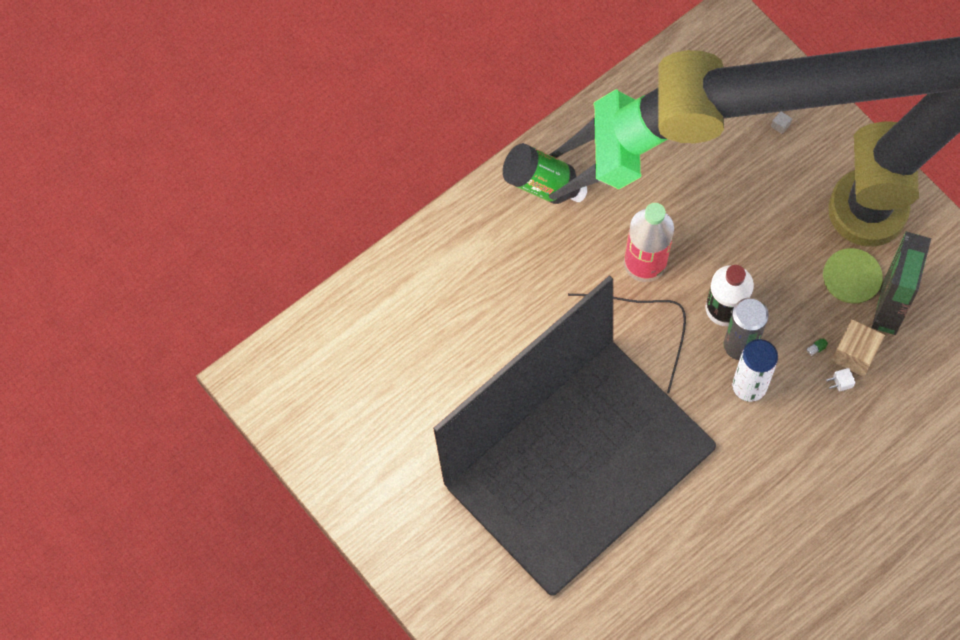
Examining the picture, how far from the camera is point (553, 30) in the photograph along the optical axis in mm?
4617

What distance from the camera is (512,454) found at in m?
3.293

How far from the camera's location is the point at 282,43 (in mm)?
4599

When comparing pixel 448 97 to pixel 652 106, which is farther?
pixel 448 97

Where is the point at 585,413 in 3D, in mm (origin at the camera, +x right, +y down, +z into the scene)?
(161, 142, 3320)

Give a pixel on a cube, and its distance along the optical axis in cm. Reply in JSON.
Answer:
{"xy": [858, 347], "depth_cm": 331.9}

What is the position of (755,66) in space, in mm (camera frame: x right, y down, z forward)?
(395, -363, 3124)

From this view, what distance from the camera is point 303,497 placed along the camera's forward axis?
10.754 feet

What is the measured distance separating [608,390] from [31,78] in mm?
1781

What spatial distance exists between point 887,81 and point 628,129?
401 mm

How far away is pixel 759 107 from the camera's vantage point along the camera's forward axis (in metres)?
3.123

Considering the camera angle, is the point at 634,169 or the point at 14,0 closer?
the point at 634,169

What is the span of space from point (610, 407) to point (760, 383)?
232 mm

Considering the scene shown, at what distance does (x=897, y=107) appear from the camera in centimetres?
455.6

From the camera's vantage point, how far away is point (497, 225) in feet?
11.322

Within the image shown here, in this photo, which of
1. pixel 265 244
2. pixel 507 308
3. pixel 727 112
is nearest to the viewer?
pixel 727 112

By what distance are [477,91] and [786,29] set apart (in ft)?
2.206

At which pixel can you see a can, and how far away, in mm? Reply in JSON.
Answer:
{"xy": [755, 370], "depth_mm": 3222}

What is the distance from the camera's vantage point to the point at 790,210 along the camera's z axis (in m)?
3.466
